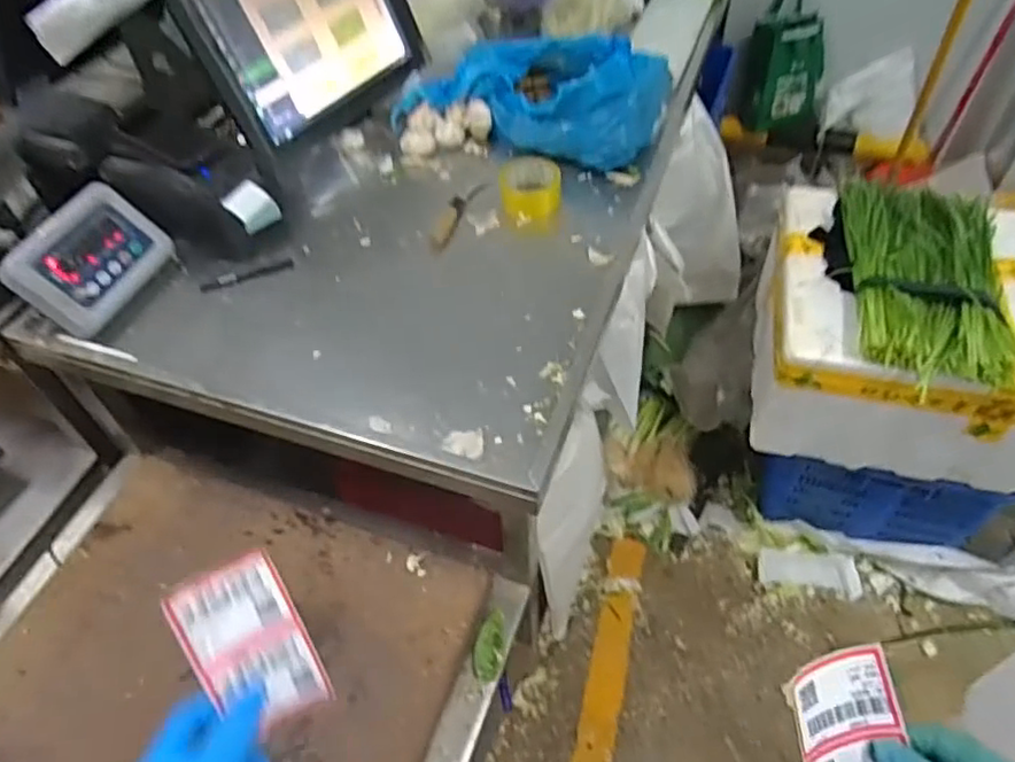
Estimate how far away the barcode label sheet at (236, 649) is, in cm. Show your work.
Edge pixels: (209, 571), (283, 719)
True span ≈ 10.5 cm
Span in pixels = √((283 - 209)² + (719 - 571)²) = 165 px
Focal length ≈ 710 px
Distance = focal length × true span / span in pixels = 710 × 10.5 / 165 = 45.2 cm
